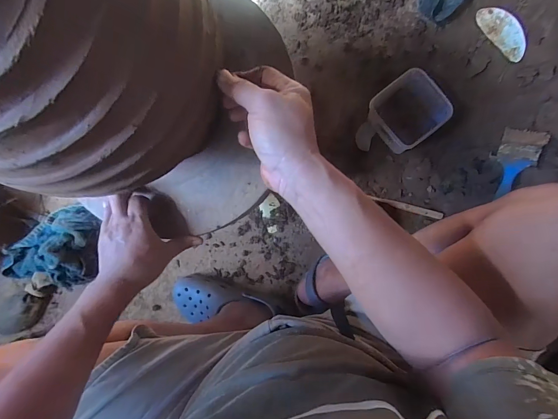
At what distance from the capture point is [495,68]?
68.0 centimetres

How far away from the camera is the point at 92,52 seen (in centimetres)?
21.2

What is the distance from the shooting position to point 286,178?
0.302 metres

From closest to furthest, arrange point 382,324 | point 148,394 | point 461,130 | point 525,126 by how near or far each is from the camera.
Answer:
point 382,324, point 148,394, point 525,126, point 461,130

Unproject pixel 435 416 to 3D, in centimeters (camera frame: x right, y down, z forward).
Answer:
(12.5, 16.5, 23.7)

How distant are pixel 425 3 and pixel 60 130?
770 millimetres

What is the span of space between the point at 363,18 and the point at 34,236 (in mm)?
927

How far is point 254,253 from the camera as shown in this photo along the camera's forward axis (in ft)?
2.465

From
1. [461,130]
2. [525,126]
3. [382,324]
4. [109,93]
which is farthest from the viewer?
[461,130]

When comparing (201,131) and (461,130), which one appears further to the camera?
(461,130)

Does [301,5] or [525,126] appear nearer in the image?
[525,126]

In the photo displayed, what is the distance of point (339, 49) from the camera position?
2.393ft

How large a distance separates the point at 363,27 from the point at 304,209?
0.611 m

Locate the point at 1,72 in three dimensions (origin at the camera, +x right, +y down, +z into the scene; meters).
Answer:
(-0.158, -0.078, 0.192)

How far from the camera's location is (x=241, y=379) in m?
0.318

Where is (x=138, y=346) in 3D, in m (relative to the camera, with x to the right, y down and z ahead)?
(-0.204, 0.201, 0.465)

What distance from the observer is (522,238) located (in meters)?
0.338

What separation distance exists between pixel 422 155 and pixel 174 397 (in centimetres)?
64.8

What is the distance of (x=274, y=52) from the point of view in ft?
1.558

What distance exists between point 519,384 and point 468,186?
547mm

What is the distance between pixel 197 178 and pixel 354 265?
0.299 m

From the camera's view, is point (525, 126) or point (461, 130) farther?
point (461, 130)

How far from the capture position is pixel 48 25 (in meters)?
0.191
